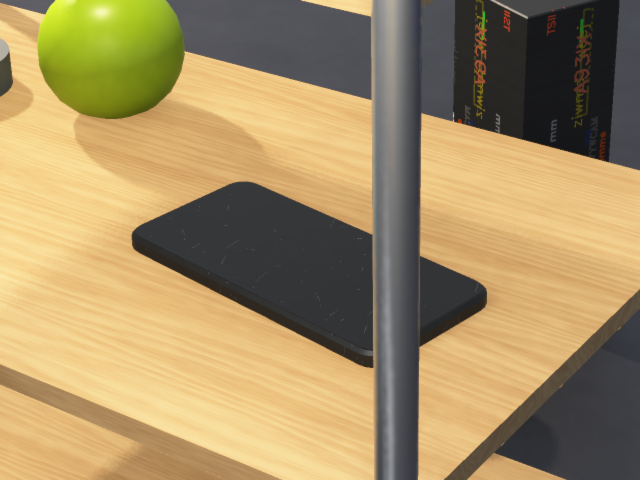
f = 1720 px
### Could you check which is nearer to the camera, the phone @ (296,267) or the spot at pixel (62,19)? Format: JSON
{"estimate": "phone @ (296,267)"}

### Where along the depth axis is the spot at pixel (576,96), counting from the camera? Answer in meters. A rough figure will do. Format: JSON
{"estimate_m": 1.05}

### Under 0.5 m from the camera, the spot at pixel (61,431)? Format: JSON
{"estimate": false}

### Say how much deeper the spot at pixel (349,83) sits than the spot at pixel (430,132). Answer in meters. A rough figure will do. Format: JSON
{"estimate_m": 0.56}

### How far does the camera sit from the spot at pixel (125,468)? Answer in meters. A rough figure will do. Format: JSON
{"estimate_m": 0.94}

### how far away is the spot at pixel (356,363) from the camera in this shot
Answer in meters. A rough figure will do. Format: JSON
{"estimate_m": 0.68}

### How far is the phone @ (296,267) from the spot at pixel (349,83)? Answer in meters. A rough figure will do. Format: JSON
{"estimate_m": 0.71}

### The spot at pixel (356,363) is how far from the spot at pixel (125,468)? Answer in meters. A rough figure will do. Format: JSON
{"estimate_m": 0.30}

